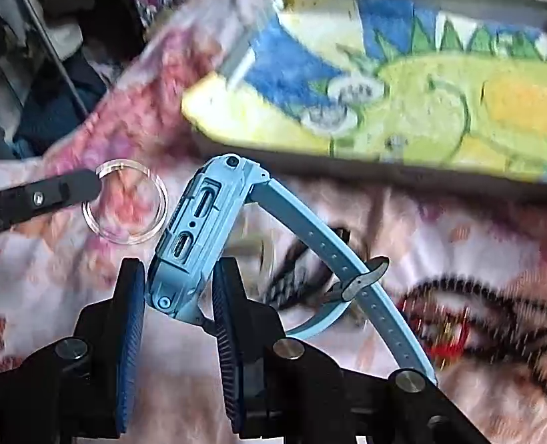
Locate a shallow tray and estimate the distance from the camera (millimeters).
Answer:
(436, 175), 258 millimeters

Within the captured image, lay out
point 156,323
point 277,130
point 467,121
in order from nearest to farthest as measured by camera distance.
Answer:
point 156,323
point 467,121
point 277,130

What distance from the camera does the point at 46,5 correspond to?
2.719ft

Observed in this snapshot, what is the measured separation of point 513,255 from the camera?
242 millimetres

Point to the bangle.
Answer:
[126, 206]

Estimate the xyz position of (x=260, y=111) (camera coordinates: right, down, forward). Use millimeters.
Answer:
(-10, -99, 360)

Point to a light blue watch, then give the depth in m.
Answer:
[200, 229], 0.121 m

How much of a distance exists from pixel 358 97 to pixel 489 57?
0.485ft

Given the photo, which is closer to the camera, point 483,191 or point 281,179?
point 483,191

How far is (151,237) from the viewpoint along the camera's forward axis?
30.0 cm

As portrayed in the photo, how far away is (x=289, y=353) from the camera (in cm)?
8.1

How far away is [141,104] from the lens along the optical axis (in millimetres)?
474

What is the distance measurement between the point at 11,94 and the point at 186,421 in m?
1.404

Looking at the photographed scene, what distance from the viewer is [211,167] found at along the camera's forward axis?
0.126m

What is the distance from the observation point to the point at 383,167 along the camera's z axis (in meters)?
0.272

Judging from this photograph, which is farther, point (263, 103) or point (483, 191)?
point (263, 103)

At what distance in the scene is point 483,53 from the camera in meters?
0.342

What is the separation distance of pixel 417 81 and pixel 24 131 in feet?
4.094

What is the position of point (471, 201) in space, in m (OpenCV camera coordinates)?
(0.144, -0.010, 0.271)

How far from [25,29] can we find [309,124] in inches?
39.03
